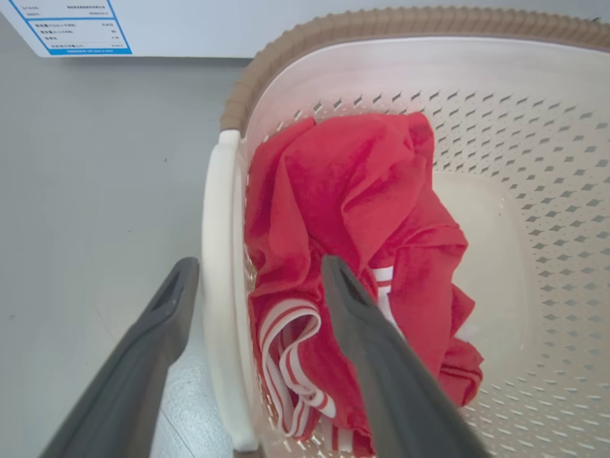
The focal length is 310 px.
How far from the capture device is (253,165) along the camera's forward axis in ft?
0.536

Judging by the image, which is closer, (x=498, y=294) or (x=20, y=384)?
(x=20, y=384)

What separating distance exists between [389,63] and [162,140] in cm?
19.9

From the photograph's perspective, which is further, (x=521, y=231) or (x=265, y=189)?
(x=521, y=231)

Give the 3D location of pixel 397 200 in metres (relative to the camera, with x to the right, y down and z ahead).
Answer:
(0.053, -0.017, 0.190)

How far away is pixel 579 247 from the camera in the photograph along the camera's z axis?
0.268 metres

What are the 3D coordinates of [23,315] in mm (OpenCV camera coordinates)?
(-228, 72, 221)

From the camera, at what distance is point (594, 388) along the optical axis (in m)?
0.236

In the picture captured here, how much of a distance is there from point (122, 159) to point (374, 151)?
0.213 m

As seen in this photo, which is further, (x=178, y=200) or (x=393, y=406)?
(x=178, y=200)

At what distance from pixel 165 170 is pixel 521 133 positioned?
287 millimetres

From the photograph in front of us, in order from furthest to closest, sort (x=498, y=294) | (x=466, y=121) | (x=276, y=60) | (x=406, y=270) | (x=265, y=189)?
(x=498, y=294), (x=466, y=121), (x=406, y=270), (x=265, y=189), (x=276, y=60)

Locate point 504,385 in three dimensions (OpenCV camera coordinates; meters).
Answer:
(0.157, 0.123, 0.263)

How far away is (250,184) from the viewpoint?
0.529 feet

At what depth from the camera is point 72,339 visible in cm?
22.7

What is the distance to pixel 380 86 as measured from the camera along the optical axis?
17.9 cm

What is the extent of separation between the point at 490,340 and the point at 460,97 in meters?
0.201

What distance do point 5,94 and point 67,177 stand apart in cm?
10.4

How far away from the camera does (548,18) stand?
0.524 ft

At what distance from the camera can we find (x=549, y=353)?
274 millimetres

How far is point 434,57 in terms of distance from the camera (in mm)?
169

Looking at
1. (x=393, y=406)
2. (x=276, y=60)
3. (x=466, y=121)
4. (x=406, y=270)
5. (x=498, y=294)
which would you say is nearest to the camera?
(x=393, y=406)
